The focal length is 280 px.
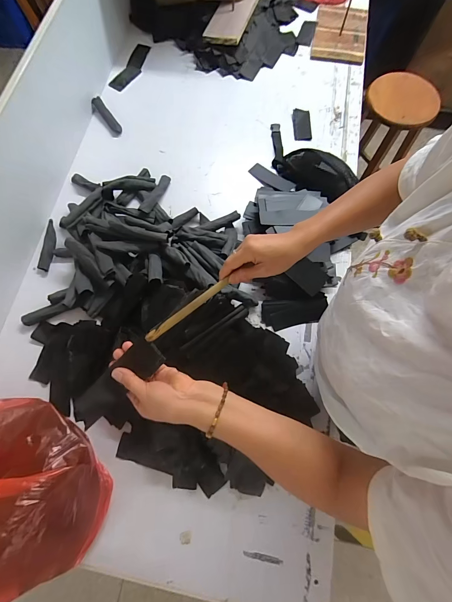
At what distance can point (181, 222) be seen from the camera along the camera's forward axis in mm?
803

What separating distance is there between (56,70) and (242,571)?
1365 millimetres

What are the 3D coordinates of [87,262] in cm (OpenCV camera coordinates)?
(-35.6, -10.0, 71.9)

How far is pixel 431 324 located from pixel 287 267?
0.223 meters

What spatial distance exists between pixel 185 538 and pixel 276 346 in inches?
17.75

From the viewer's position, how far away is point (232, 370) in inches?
22.18

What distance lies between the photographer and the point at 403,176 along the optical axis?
38.7 centimetres

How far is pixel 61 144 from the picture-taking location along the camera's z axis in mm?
917

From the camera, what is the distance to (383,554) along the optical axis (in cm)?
26.7

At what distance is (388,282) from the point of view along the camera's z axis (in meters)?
0.295

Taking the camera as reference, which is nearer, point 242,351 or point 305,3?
point 242,351

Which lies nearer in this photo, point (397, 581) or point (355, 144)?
point (397, 581)

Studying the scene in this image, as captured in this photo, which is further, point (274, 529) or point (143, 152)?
point (143, 152)

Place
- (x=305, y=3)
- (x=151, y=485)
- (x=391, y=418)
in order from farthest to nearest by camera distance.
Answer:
(x=305, y=3)
(x=151, y=485)
(x=391, y=418)

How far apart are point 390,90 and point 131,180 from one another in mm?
1132

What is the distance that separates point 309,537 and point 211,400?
0.472m

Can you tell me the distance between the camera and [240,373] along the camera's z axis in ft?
1.860

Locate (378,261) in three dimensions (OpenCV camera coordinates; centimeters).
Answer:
(16.6, -4.4, 31.1)

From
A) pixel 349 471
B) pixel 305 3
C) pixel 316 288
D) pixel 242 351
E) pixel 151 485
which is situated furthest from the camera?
pixel 305 3

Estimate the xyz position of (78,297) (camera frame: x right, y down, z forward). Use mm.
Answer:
(-367, -10, 700)

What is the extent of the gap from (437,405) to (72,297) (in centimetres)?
72.3

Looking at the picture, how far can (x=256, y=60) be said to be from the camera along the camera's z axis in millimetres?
988

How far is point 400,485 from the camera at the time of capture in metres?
0.256
